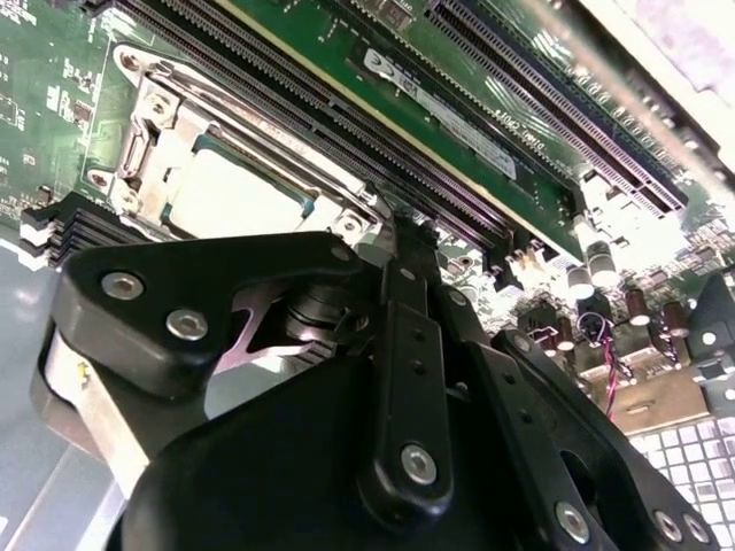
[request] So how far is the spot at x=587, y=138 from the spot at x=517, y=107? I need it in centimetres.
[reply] 2.0 cm
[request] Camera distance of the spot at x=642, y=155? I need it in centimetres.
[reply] 12.3 cm
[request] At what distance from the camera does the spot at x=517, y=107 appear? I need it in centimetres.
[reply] 12.2 cm
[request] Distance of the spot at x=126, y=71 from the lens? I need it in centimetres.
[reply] 13.2 cm
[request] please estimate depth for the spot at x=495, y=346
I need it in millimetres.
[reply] 117 mm
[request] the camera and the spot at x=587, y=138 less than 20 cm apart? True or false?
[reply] true
